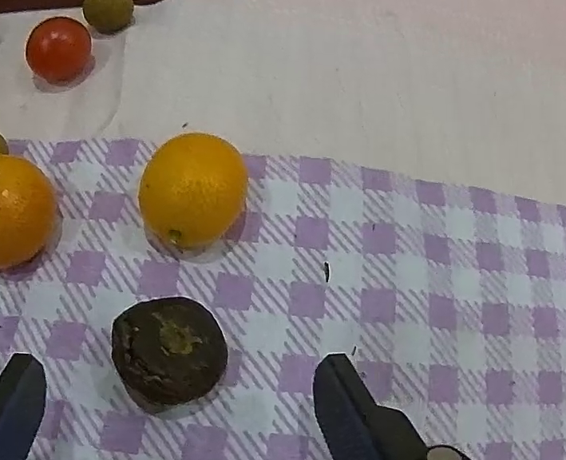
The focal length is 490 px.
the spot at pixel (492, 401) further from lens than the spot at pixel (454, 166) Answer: nope
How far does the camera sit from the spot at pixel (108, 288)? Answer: around 15.8 cm
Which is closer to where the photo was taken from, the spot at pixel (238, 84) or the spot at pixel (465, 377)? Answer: the spot at pixel (465, 377)
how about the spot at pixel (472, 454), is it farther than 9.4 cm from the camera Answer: yep
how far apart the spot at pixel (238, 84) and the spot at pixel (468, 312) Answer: around 13.9 cm
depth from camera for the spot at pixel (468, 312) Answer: around 17.6 cm
